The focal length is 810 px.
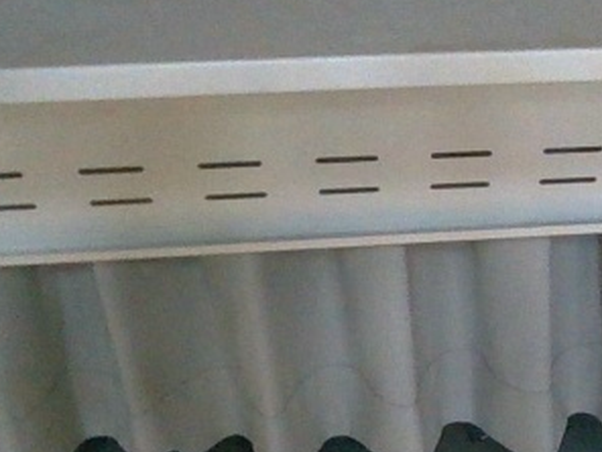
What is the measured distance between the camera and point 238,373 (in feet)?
2.569

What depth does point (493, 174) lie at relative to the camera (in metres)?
0.633

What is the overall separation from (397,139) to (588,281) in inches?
10.00

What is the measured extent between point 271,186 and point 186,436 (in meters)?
0.309

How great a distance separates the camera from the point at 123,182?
0.643m

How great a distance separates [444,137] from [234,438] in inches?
16.35

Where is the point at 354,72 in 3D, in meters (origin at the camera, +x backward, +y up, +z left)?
(-0.422, 0.079, -0.029)

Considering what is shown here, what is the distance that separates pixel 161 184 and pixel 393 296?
22.1 cm

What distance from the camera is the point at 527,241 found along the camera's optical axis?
684mm

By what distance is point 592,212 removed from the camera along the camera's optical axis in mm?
656

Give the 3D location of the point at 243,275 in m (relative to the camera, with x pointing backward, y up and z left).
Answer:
(-0.710, -0.043, 0.048)

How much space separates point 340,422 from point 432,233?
23.9 cm

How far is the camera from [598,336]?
0.745 m

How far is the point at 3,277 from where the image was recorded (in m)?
0.721

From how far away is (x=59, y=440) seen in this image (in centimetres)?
81.6

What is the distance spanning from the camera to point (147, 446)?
30.97 inches

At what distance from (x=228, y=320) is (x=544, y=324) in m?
0.288

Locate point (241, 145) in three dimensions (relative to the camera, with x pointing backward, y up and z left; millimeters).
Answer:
(-616, 59, 42)
